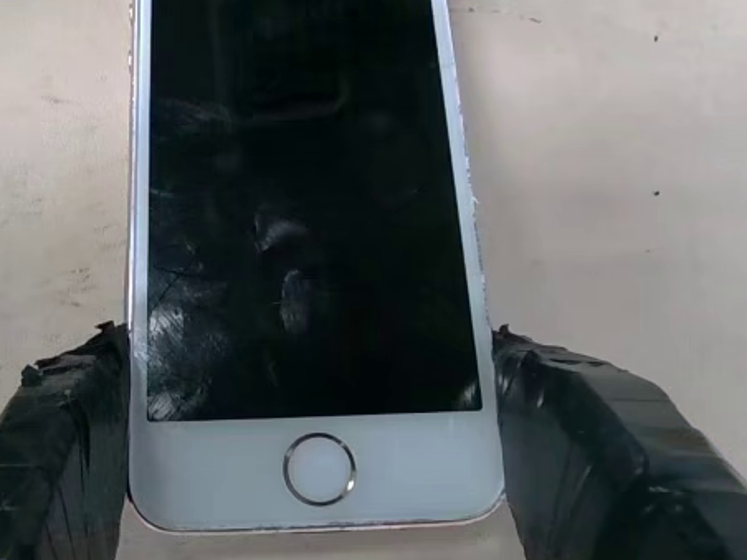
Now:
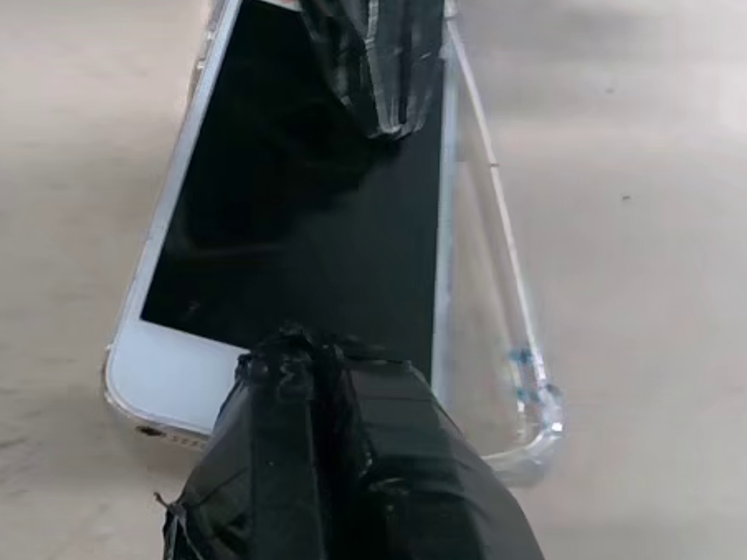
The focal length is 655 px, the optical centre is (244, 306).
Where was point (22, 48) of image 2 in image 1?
out of view
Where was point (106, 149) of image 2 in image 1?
[17, 210]
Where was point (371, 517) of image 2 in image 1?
on the gripper
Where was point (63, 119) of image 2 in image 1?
out of view
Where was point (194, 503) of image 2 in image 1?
on the gripper
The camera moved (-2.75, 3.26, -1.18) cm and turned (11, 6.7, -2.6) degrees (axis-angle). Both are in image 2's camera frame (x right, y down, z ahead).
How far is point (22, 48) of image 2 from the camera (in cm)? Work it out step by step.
Match in image 1: out of view, so can't triangulate
Estimated depth ≈ 13.3 cm
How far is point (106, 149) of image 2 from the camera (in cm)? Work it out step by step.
Match in image 1: (17, 210)
Lens distortion: small
Without the rotation = (17, 210) rotated by (-11, -6.7, 2.6) degrees = (-68, 323)
Shift in x = -68 − 106 = -174 px
Pixels from centre = -68 − 244 = -312 px
Depth = (focal length × move right − pixels from centre × move ahead) ÷ shift = (655 × (-2.75) − (-312) × (-1.18)) ÷ (-174) = (-1801.25 − 368.16) ÷ (-174) = -2169.41 ÷ (-174) = 12.5 cm
